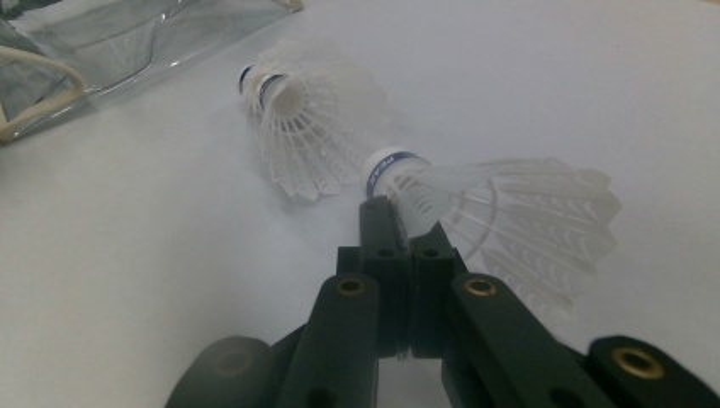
the point at 573,213 observed depth = 0.13 meters
the point at 258,250 compared to the point at 678,45, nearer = the point at 258,250
camera distance difference the point at 68,126 vs the point at 61,187 = 0.04 meters
the point at 595,50 distance from viewpoint = 0.22 meters
the point at 274,170 depth estimate = 0.19 meters
